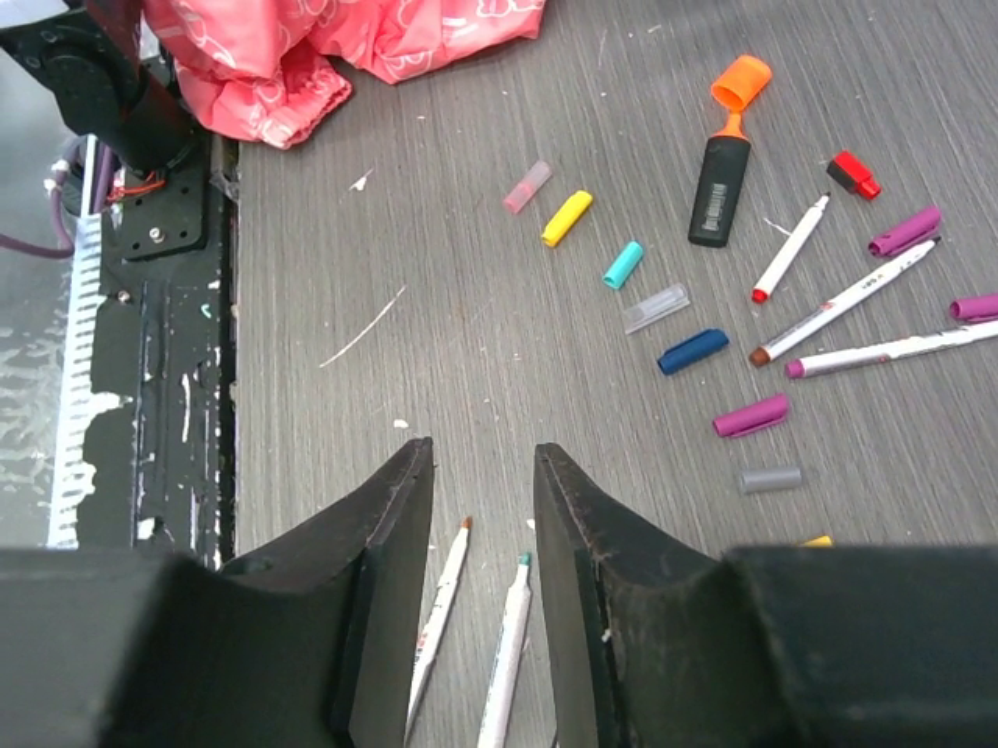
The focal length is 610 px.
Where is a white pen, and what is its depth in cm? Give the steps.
Location: (889, 271)
Opposite edges: (753, 362), (937, 239)
Size in pixels = √((937 − 753)² + (362 − 239)²) = 221 px
Physical size ≈ 13.3 cm
Depth = focal length × physical size / size in pixels = 610 × 13.3 / 221 = 36.7 cm
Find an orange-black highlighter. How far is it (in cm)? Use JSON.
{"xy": [739, 84], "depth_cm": 40.4}
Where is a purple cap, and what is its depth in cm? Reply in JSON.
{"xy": [920, 226], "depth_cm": 35.8}
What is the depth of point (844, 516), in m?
0.328
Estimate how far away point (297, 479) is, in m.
0.393
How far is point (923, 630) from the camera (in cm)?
3.2
